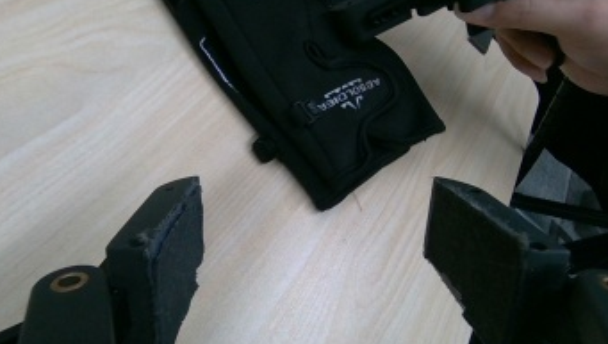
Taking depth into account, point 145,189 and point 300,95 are 3.8 in apart.
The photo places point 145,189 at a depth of 6.5 in.
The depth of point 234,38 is 8.2 in.
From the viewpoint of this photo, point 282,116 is 8.0 in away.
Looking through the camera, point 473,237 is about 3.3 in away.
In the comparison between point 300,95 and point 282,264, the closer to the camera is point 282,264.
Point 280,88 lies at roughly 8.2 in from the camera.
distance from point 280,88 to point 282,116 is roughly 0.7 in
